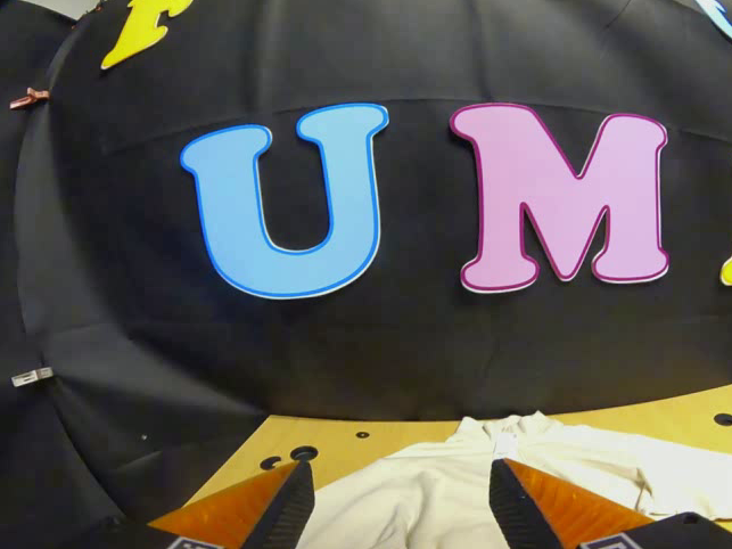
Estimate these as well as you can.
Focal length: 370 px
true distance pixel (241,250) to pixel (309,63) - 14 inches
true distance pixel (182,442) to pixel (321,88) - 32 inches
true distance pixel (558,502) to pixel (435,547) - 14 inches
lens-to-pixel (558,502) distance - 3 inches
